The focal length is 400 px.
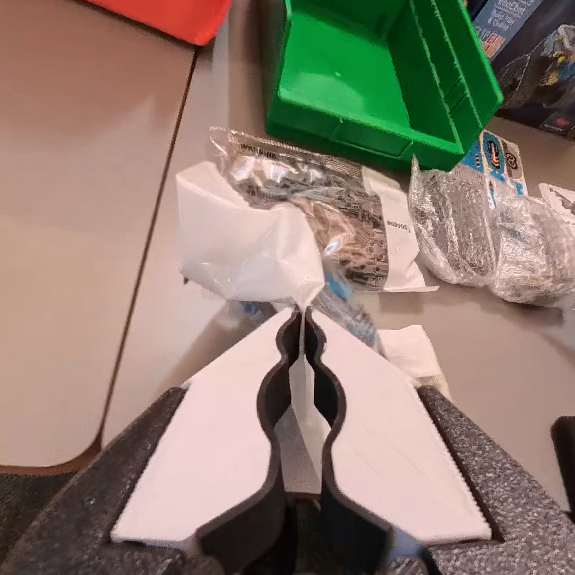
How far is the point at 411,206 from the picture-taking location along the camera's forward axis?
0.39m

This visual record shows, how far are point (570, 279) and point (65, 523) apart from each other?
458 mm

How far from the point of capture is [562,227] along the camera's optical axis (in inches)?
16.76

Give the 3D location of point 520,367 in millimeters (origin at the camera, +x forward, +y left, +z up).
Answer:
(360, -222, -78)

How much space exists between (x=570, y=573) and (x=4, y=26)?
480mm

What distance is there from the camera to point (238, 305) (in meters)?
0.30

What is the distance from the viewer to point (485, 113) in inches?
15.90

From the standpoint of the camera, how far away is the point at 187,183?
0.460 ft

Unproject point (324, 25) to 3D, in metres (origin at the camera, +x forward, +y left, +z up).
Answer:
(0.561, -0.050, 0.321)

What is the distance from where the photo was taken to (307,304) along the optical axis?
0.13 m

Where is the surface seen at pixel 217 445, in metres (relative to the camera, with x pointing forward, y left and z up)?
(0.076, 0.014, -0.032)

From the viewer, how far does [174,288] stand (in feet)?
0.95

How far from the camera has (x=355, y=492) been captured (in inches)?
2.56

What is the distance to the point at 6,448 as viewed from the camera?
0.677 ft
